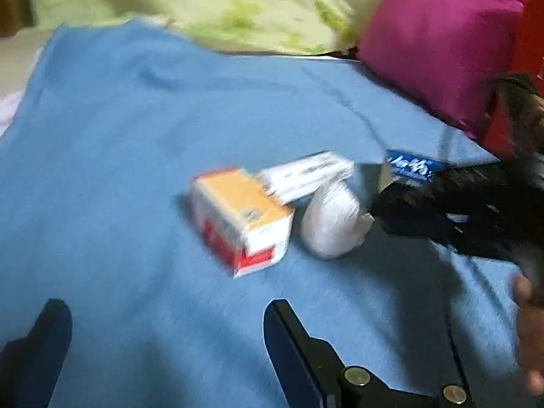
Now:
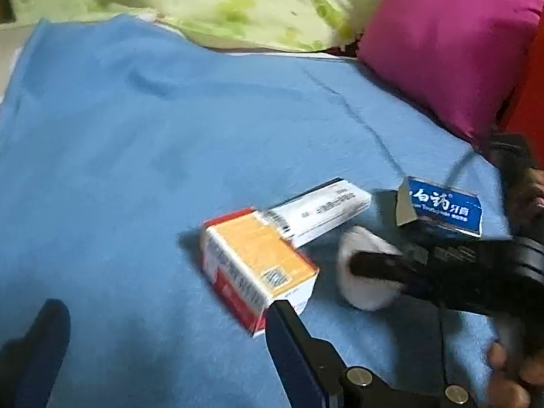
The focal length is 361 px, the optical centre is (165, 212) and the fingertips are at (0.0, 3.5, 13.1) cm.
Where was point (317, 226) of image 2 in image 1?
[299, 186]
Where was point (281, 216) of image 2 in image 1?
[266, 176]
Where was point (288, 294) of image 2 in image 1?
[264, 229]
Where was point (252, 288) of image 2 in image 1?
[231, 225]
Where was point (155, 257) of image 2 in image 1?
[151, 215]
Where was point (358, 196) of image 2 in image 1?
[341, 163]
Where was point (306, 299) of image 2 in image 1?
[285, 238]
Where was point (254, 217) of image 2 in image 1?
[239, 173]
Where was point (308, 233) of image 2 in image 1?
[290, 192]
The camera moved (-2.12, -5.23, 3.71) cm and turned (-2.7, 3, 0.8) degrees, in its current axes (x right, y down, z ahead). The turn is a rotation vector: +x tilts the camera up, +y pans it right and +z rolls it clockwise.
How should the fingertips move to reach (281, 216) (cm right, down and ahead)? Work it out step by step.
Same point in image 1: (266, 176)
Lens distortion: small
Corrected for the turn = (266, 176) rotated by (2.7, -3, -0.8) degrees = (246, 158)
Shift in y = 158 - 216 = -58 px
Pixels from centre = 158 - 212 = -54 px
Depth = (focal length × move down - pixels from centre × move ahead) / shift = (361 × (-5.23) - (-54) × 3.71) / (-58) = (-1888.03 - (-200.34)) / (-58) = -1687.69 / (-58) = 29.1 cm
Right of the camera ≈ 9.7 cm
Down from the camera ≈ 0.3 cm
From the fingertips = (right, down, depth) - fingertips = (9.7, 0.3, 29.1) - (0.0, 3.5, 13.1) = (9.7, -3.2, 16.0) cm
Between the fingers? no
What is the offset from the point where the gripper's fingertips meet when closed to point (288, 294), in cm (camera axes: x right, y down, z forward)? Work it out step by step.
Same point in image 1: (264, 229)
Lens distortion: small
Corrected for the turn = (264, 229) rotated by (2.7, -3, -0.8) degrees = (244, 211)
Shift in y = 211 - 294 = -83 px
Pixels from centre = 211 - 212 = -1 px
Depth = (focal length × move down - pixels from centre × move ahead) / shift = (361 × (-5.23) - (-1) × 3.71) / (-83) = (-1888.03 - (-3.71)) / (-83) = -1884.32 / (-83) = 22.7 cm
Right of the camera ≈ 8.3 cm
Down from the camera ≈ 5.5 cm
From the fingertips = (right, down, depth) - fingertips = (8.3, 5.5, 22.7) - (0.0, 3.5, 13.1) = (8.3, 2.0, 9.6) cm
Between the fingers? no
